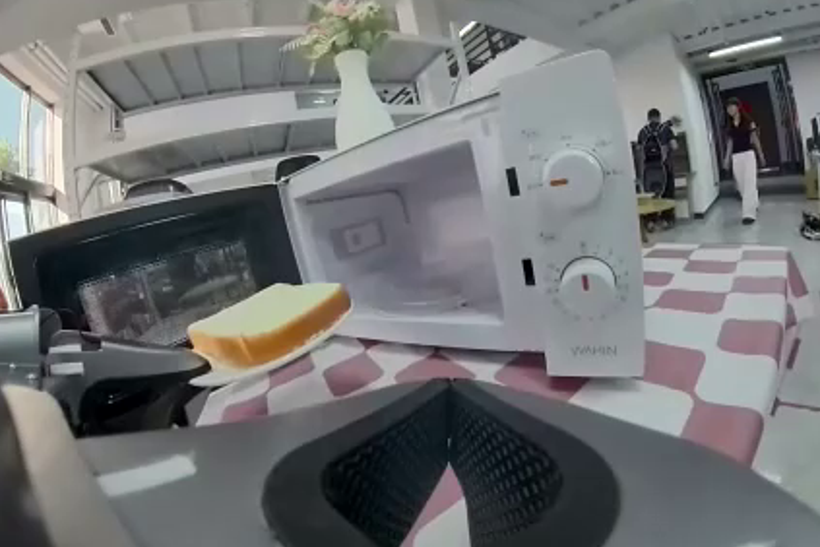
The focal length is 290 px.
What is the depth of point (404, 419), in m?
0.08
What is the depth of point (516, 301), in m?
0.26
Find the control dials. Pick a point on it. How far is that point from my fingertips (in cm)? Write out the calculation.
Where the fingertips would meet: at (436, 378), depth ≈ 10.7 cm
Control dials: at (574, 177), depth ≈ 17.2 cm
Forward = object depth − fingertip depth = 17.2 − 10.7 = 6.5 cm
Right of the fingertips ≈ 8.2 cm
Down from the fingertips ≈ -9.2 cm
Total distance = √(forward² + right² + down²) = √(6.5² + 8.2² + (-9.2)²) = 13.9 cm
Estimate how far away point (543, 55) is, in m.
3.75
